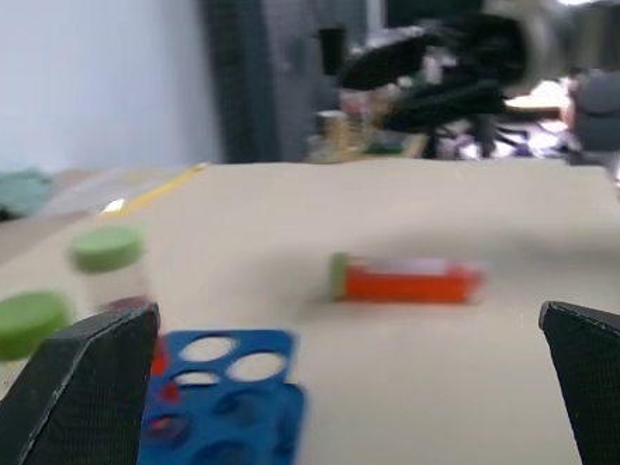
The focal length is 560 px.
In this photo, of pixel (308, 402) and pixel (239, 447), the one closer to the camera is pixel (239, 447).
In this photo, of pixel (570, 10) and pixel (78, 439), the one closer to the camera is pixel (78, 439).
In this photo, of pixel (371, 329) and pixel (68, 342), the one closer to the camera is pixel (68, 342).
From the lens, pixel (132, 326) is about 88 mm away.
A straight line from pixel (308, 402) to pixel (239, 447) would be 95 mm long.
